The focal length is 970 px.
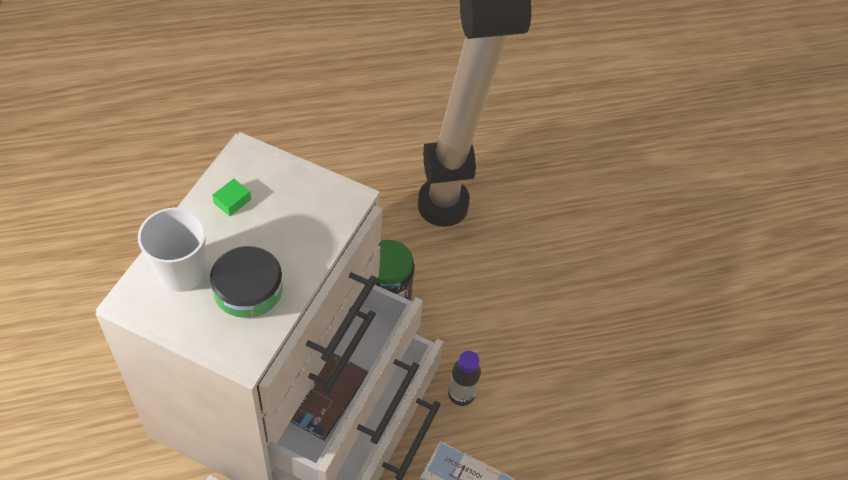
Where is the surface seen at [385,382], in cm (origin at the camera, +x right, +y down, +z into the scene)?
(-5.6, 20.5, 140.3)

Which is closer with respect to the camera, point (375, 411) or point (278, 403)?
point (278, 403)

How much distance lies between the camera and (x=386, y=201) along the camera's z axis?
1.734 m

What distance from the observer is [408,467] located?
1.406 m

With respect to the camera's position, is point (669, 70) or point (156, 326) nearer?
point (156, 326)

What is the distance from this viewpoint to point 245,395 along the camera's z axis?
3.724 feet

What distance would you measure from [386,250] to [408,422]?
267 millimetres

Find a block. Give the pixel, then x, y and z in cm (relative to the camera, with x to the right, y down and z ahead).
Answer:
(231, 197), at (-24.5, -5.4, 124.0)

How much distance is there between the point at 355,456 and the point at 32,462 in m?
0.472

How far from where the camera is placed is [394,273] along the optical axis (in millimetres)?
1498

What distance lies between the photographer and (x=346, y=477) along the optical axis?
4.694 ft

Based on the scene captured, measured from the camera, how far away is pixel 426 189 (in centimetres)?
171.1

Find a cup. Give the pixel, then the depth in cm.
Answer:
[174, 243], 118.6 cm

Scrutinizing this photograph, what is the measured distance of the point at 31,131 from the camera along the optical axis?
1.771 m

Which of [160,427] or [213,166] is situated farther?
[160,427]

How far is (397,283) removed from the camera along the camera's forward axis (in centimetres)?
150.7

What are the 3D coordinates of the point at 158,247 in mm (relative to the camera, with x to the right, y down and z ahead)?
(-320, 9, 1171)

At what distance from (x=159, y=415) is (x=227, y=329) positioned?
0.272 m

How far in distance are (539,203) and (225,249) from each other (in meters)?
0.709
